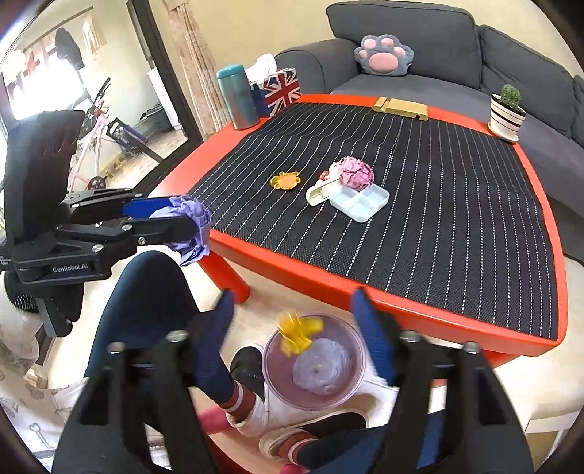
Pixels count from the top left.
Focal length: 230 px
Find the depth of the spot at 355,147. A rough figure will do. Spell it out.
=> Thirty-three centimetres
Given the spot at 240,378 and the spot at 414,393, return the one farther from the camera.
=> The spot at 240,378
Depth-wise, which is further back, the spot at 280,258 or the spot at 161,86?
=> The spot at 161,86
